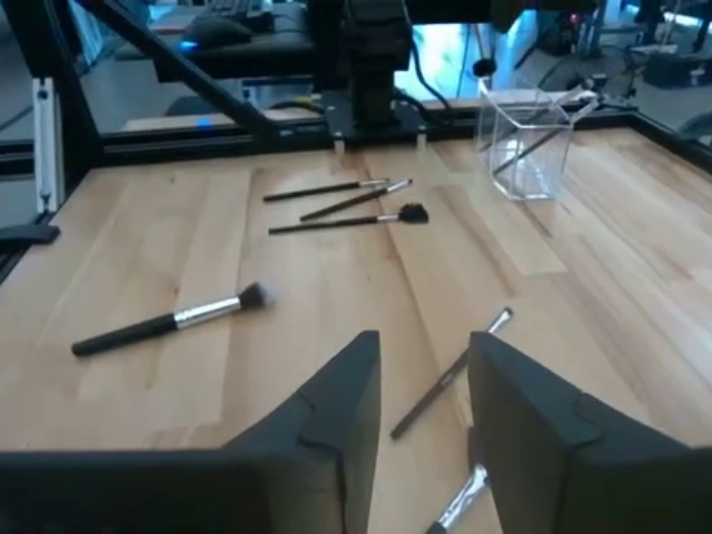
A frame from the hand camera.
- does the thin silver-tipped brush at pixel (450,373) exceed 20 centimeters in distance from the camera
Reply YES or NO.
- YES
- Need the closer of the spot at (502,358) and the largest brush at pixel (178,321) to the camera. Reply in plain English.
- Of the two, the spot at (502,358) and the largest brush at pixel (178,321), the one nearest the camera is the spot at (502,358).
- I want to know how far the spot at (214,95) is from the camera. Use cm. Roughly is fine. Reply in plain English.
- Seen from the camera, the spot at (214,95) lies at a depth of 58 centimeters.
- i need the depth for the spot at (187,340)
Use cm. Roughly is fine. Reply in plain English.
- Along the camera's viewing axis, the spot at (187,340) is 35 centimeters out.
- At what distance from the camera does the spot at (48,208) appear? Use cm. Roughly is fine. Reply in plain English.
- The spot at (48,208) is at a depth of 51 centimeters.
